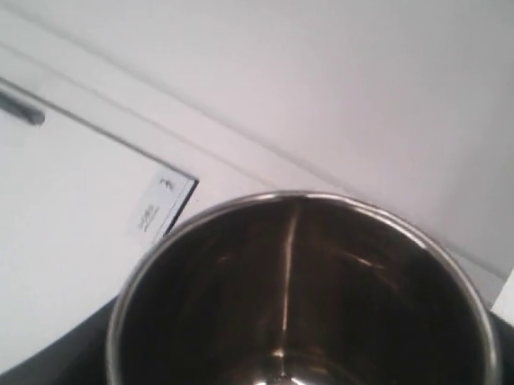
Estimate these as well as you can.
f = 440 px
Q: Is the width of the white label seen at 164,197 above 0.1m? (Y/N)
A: N
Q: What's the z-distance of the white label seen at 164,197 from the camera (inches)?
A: about 32.4in
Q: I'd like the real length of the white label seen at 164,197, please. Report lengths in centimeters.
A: about 14.2cm
